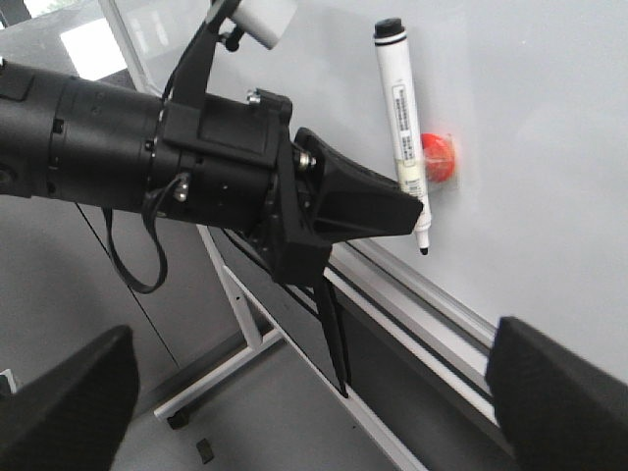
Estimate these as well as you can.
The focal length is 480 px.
If the photo were rotated a quarter turn clockwise, would the large glossy grey-white whiteboard at column 524, row 78 end up nearer the bottom or top?
a. top
b. bottom
-> b. bottom
After turning this image 90 degrees to the right, is the large glossy grey-white whiteboard at column 524, row 78 in the bottom or top half?
a. bottom
b. top
-> a. bottom
